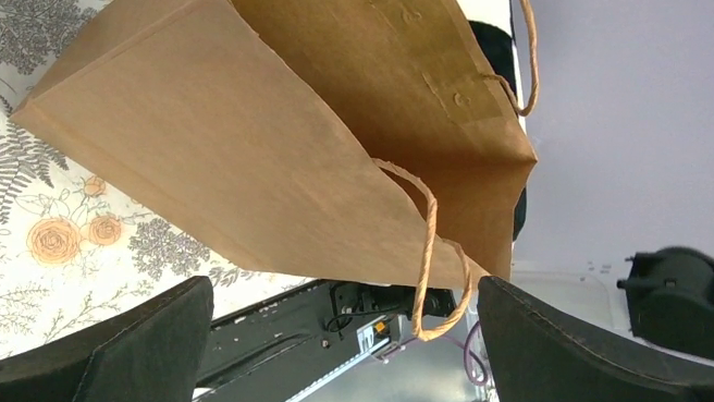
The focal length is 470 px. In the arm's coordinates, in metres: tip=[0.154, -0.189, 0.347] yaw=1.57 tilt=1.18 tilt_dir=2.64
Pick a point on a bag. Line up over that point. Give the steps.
Bag: pixel (269, 69)
Spot straight below the gripper: (25, 262)
Offset right in the image ≈ 0.004 m
Offset up in the image ≈ 0.081 m
Image right, in the arm's axes = (cos(yaw), sin(yaw)) = (cos(1.57), sin(1.57)) = (0.001, 1.000)
Image up, in the arm's axes = (-sin(yaw), cos(yaw)) = (-1.000, 0.001)
Move = offset right · image right + offset up · image up = 0.004 · (0.001, 1.000) + 0.081 · (-1.000, 0.001) = (-0.081, 0.004) m
New position = tip + move = (0.154, -0.189) + (-0.081, 0.004) = (0.073, -0.185) m
Length of the move = √((-0.081)² + 0.004²) = 0.081 m
Lined up before moving (within 0.02 m)? 0.081 ≥ 0.02, so no
